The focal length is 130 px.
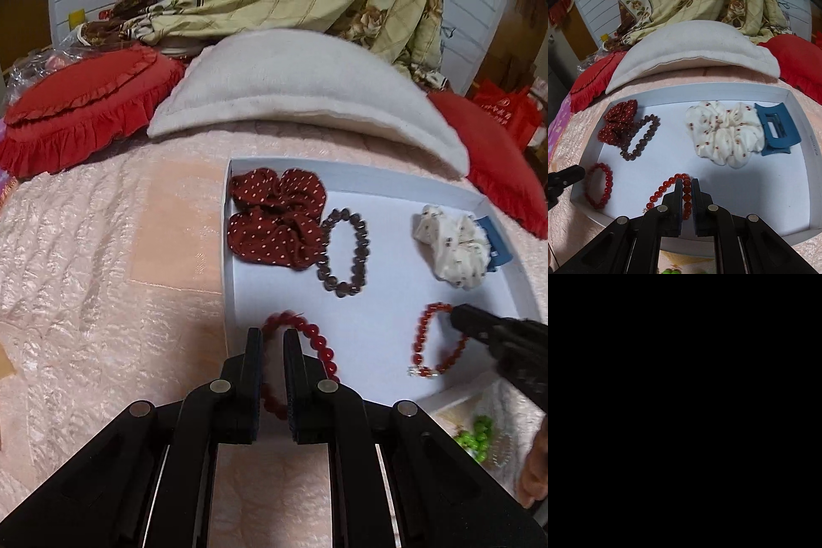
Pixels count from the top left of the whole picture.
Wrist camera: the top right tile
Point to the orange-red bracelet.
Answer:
(661,190)

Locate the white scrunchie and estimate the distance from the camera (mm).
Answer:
[725, 135], 131 mm

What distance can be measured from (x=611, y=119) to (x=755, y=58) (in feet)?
0.922

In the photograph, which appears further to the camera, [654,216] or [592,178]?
[592,178]

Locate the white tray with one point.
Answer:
(817, 160)

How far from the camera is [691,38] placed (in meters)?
0.207

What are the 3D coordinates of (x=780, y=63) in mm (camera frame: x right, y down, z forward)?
(230, -186, 216)

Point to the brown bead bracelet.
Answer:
(640, 137)

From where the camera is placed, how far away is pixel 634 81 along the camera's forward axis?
314mm

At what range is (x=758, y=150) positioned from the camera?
0.412 ft

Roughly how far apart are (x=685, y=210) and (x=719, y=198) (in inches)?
1.50

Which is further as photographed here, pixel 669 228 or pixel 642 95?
pixel 642 95

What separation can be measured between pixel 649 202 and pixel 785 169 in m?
0.168

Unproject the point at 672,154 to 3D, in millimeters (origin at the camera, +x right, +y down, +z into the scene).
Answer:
(-16, 22, 164)

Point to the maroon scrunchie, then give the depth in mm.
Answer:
[617, 124], 187 mm

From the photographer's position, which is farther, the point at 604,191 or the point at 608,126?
the point at 608,126

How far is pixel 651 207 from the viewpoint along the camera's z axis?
0.129m

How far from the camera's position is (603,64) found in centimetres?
31.7

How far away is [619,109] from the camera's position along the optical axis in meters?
0.215

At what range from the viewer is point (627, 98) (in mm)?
224

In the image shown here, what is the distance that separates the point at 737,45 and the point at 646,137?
231 millimetres

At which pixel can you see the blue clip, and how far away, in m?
(777, 128), 0.132 m

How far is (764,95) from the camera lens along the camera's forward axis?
17.5cm
